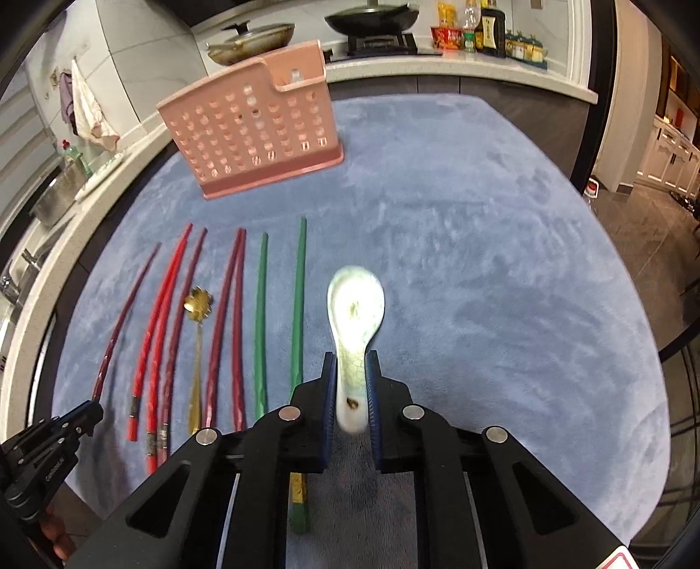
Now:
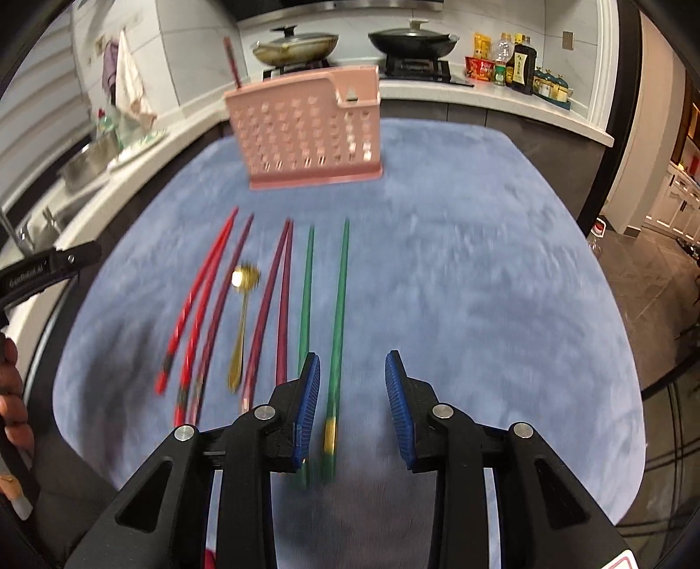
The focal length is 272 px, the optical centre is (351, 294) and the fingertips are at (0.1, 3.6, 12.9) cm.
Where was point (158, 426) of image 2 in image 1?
[136, 472]
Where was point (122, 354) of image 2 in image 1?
[98, 398]
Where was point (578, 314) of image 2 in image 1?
[591, 300]
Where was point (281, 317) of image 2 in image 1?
[235, 348]
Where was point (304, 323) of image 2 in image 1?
[259, 354]
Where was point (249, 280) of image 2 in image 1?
[200, 308]
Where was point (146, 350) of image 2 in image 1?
[117, 393]
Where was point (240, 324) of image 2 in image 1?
[196, 360]
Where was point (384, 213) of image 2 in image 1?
[347, 204]
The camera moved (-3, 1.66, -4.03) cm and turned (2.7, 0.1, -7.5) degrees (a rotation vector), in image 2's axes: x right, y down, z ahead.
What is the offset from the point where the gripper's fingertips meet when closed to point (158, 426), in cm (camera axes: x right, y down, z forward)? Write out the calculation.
Match in image 1: (136, 472)
Lens distortion: too large to triangulate
Depth ≈ 16.1 cm
Right of the camera ≈ -15.9 cm
Down from the camera ≈ 10.8 cm
Offset = (right, down, depth) - fingertips = (-15.9, 10.8, 16.1) - (0.1, 3.6, 12.9) = (-16.0, 7.2, 3.2) cm
Would the fingertips close on that exact spot? no
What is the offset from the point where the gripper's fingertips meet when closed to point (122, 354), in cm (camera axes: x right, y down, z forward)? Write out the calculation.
Match in image 1: (98, 398)
Lens distortion: too large to triangulate
Depth ≈ 20.3 cm
Right of the camera ≈ -24.1 cm
Down from the camera ≈ 6.3 cm
Offset = (right, down, depth) - fingertips = (-24.1, 6.3, 20.3) - (0.1, 3.6, 12.9) = (-24.2, 2.7, 7.4) cm
Would the fingertips close on that exact spot? no
